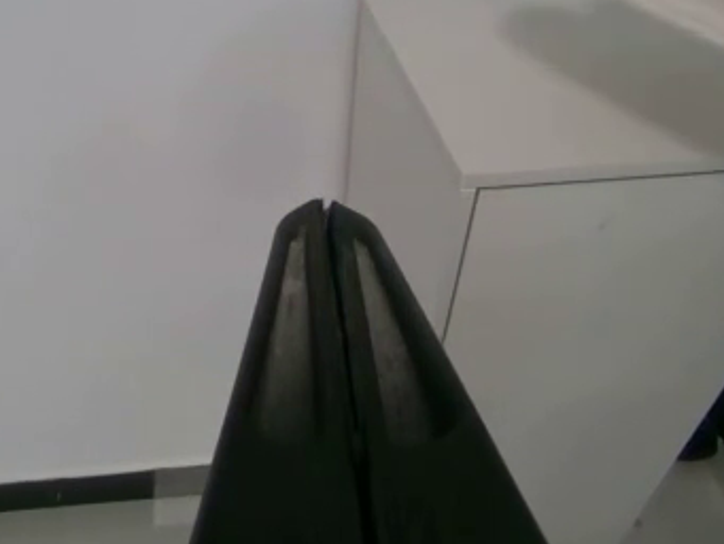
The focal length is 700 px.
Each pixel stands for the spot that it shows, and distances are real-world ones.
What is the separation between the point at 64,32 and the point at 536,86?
1.225 ft

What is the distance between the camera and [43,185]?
61.6 centimetres

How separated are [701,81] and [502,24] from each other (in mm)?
134

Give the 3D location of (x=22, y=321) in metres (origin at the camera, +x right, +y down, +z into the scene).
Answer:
(-0.370, 0.055, 0.713)

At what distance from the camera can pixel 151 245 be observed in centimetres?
69.0

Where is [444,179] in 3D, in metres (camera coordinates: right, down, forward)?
(0.044, -0.051, 0.388)

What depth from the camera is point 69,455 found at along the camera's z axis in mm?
875

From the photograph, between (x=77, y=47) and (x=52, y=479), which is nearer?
(x=77, y=47)

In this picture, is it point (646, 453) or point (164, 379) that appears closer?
point (646, 453)

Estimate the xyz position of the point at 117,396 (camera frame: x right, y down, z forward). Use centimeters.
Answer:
(-30.0, 15.2, 82.1)

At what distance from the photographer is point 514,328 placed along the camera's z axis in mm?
453

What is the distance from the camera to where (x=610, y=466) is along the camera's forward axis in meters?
0.624

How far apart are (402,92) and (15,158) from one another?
0.367m

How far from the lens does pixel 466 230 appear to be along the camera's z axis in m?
0.384

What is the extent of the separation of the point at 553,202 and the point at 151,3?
1.188ft

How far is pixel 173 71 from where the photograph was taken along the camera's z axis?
58.0cm

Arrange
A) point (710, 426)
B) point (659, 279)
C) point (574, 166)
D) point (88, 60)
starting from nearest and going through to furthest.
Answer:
1. point (574, 166)
2. point (659, 279)
3. point (88, 60)
4. point (710, 426)

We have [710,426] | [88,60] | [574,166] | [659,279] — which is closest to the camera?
[574,166]

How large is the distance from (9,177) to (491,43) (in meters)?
0.437

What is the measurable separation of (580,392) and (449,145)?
0.240m

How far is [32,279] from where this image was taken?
682mm

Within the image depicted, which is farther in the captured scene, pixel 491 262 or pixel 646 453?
pixel 646 453

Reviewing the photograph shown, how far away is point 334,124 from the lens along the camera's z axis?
0.648 m
